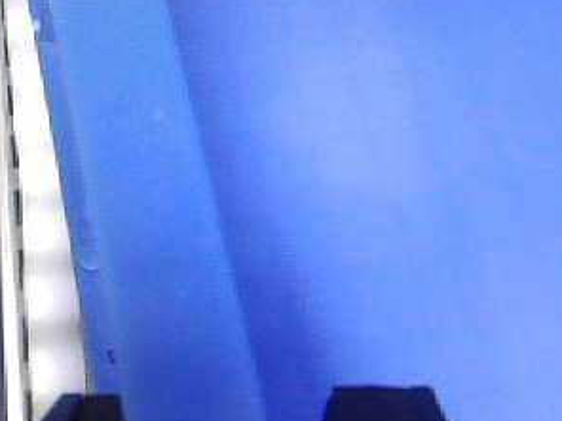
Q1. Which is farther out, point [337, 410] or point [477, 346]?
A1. The farther one is point [477, 346].

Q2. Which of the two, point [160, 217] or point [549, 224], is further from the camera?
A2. It's point [549, 224].

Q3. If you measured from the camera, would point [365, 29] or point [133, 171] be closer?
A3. It's point [133, 171].

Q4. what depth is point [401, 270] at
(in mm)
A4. Somewhere near 287mm.

